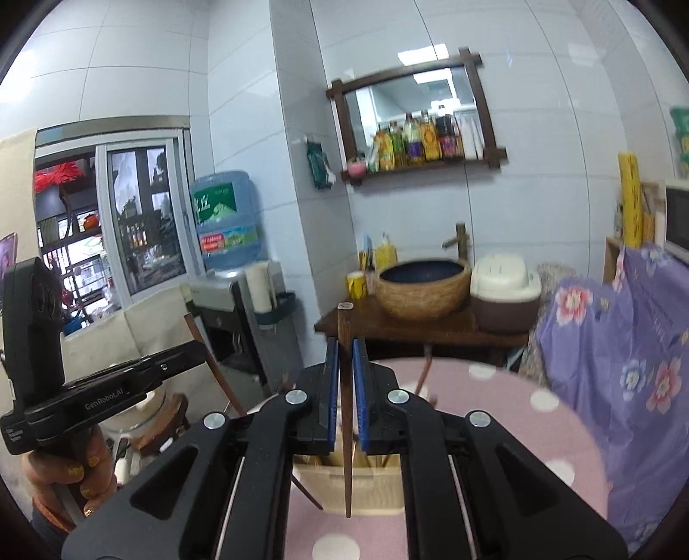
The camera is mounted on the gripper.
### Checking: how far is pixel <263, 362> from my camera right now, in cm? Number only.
100.9

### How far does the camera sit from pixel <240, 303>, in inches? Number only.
36.0

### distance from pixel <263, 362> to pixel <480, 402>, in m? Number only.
0.829

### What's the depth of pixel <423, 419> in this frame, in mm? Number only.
66

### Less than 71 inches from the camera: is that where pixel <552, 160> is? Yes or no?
yes

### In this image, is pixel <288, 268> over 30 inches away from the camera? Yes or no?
yes

